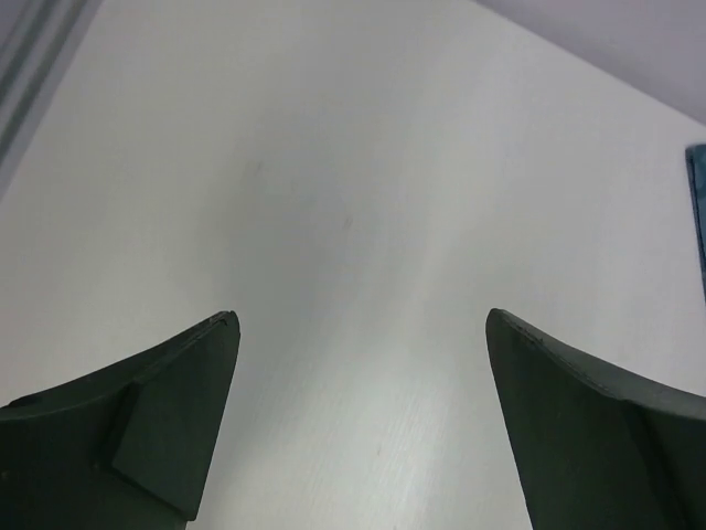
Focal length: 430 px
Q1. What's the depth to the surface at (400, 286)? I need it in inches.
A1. 14.9

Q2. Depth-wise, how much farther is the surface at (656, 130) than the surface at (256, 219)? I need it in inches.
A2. 3.4

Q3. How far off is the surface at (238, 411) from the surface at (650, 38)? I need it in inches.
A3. 19.4

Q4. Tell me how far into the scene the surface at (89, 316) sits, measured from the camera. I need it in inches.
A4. 13.1

